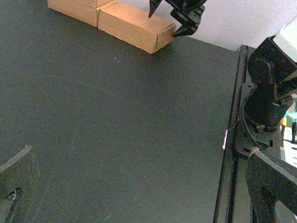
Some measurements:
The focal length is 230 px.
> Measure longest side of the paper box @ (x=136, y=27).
around 205 millimetres
